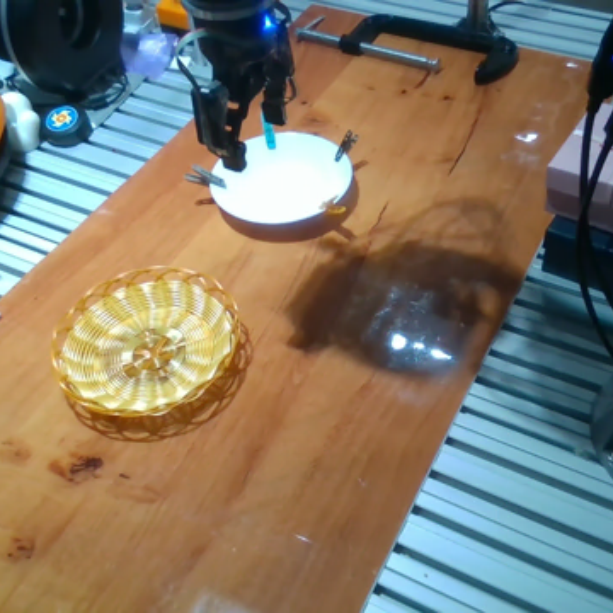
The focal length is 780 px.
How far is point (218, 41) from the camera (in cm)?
70.4
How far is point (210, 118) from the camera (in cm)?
72.9
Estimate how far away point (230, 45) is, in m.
0.704
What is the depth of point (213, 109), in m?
0.720
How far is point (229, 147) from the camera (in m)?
0.771
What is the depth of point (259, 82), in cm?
77.7
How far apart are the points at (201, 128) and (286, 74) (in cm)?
13.3
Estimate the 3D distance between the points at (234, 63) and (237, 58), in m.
0.007
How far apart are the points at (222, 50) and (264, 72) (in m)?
0.064
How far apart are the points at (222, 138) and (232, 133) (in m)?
0.018
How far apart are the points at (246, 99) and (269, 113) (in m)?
0.098
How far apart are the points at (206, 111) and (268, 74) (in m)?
0.082
